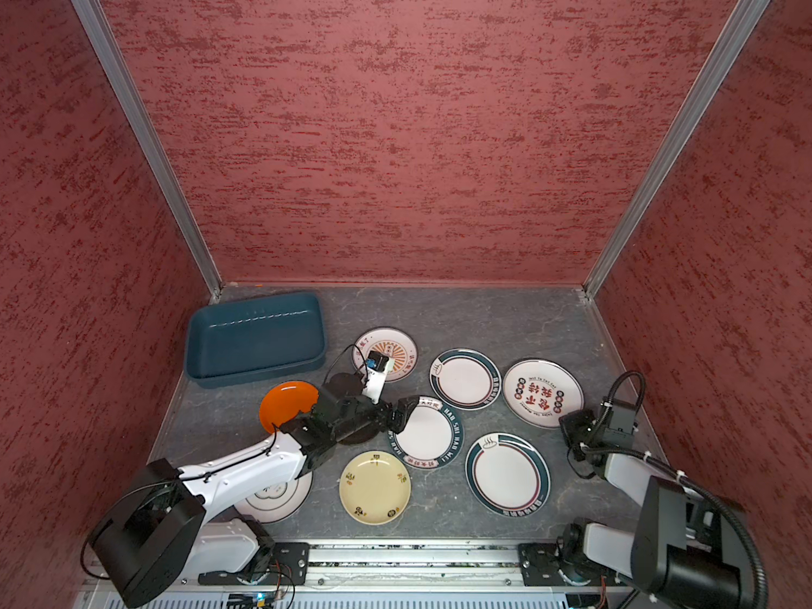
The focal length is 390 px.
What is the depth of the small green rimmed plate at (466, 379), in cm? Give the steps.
Actual size ≈ 18.7 cm
Opposite edges: (430, 379), (502, 379)
Size in pixels = 502 - 430 = 72 px
Distance from the camera = focal length * actual size / size in pixels = 390 * 18.7 / 72 = 101.3 cm
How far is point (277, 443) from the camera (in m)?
0.58
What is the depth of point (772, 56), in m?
0.71
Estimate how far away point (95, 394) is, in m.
0.76
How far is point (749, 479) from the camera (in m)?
0.74
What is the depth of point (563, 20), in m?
0.75
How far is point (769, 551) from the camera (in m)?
0.69
